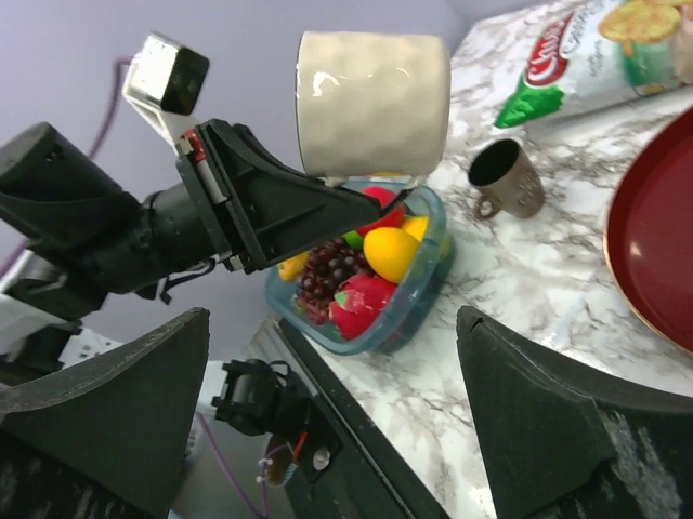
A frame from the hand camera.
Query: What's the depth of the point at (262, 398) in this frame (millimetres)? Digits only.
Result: 557
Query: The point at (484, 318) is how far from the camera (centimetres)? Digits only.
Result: 12.7
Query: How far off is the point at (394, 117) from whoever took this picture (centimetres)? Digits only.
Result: 23.2
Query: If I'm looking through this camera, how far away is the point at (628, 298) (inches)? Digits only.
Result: 14.2
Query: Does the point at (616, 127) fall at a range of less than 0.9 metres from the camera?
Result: Yes.
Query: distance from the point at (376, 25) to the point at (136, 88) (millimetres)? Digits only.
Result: 672
